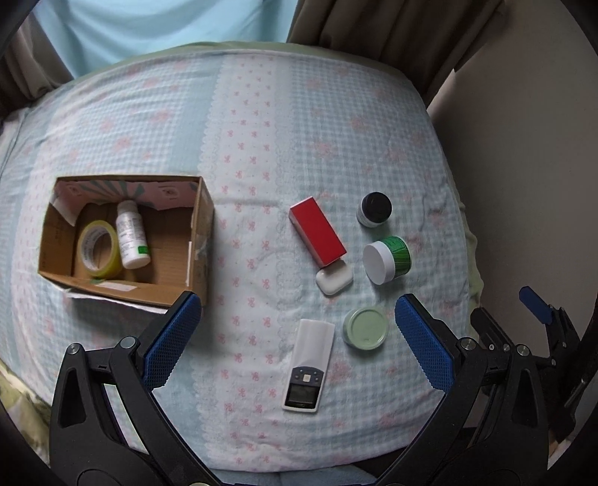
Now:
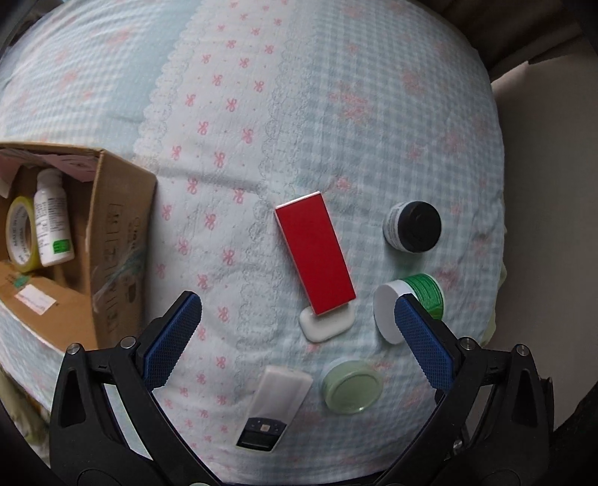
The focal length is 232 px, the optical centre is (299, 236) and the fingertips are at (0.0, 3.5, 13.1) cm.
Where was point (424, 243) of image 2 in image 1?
[382, 215]
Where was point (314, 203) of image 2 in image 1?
[311, 202]
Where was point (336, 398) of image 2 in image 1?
[355, 331]
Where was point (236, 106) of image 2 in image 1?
[256, 160]
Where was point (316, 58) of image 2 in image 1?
[296, 124]
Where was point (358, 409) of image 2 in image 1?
[376, 343]
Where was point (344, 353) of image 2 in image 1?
[353, 304]
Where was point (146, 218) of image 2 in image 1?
[211, 228]
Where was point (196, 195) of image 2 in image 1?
[241, 212]
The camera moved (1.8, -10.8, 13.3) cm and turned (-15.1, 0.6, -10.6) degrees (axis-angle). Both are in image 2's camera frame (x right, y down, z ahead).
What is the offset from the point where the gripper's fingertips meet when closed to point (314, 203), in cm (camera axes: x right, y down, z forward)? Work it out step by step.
In image 1: (311, 202)
Lens distortion: small
Without the rotation = (311, 202) rotated by (15.1, -0.6, 10.6) degrees = (322, 139)
Shift in y = 139 - 203 = -64 px
Pixels from centre = 139 - 236 = -97 px
Depth = (focal length × move down - pixels from centre × move ahead) / shift = (232 × (-10.8) - (-97) × 13.3) / (-64) = (-2505.6 - (-1290.1)) / (-64) = -1215.5 / (-64) = 19.0 cm
Right of the camera = (x - centre x) × depth / focal length = (314 - 299) × 19.0 / 232 = 1.2 cm
Down from the camera = (y - centre y) × depth / focal length = (203 - 236) × 19.0 / 232 = -2.7 cm
Offset = (right, down, depth) - fingertips = (1.2, -2.7, 19.0) - (0.0, 3.5, 13.1) = (1.2, -6.2, 5.9) cm
Between the fingers? no
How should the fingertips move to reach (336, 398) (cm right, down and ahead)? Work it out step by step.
In image 1: (355, 331)
Lens distortion: too large to triangulate
Estimated depth ≈ 20.3 cm
Right of the camera ≈ 4.0 cm
Down from the camera ≈ 17.6 cm
Offset = (right, down, depth) - fingertips = (4.0, 17.6, 20.3) - (0.0, 3.5, 13.1) = (4.0, 14.1, 7.2) cm
Between the fingers? no
